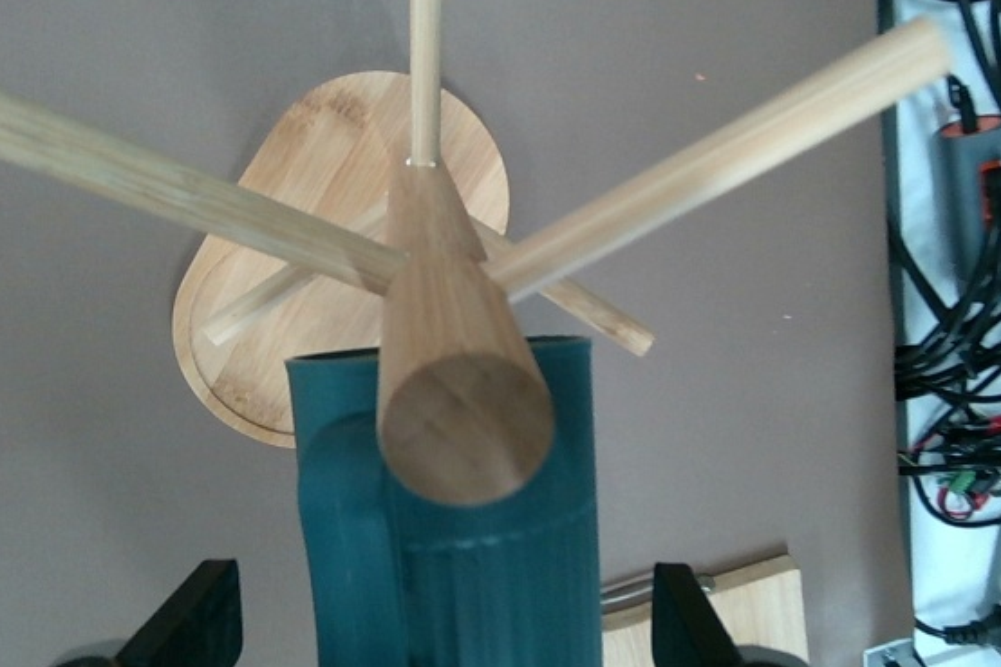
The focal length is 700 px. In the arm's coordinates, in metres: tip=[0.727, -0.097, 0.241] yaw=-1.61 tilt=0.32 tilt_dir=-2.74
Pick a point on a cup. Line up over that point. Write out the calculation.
Cup: pixel (443, 620)
Where the gripper would land: (446, 603)
Gap right in the image ≈ -0.002 m
Gap up in the image ≈ 0.016 m, ignoring height (the point only appears below the landing spot because of the viewpoint)
Image right, in the arm's axes = (cos(yaw), sin(yaw)) = (cos(-1.61), sin(-1.61)) = (-0.039, -0.999)
Image up, in the arm's axes = (-sin(yaw), cos(yaw)) = (0.999, -0.039)
Move = gap right × image right + gap up × image up = -0.002 × (-0.039, -0.999) + 0.016 × (0.999, -0.039) = (0.016, 0.001) m
Goal = tip + move = (0.727, -0.097) + (0.016, 0.001) = (0.743, -0.096) m
Length of the move = √(0.016² + 0.001²) = 0.016 m
Lined up before the move (within 0.02 m)? 0.016 < 0.02, so yes
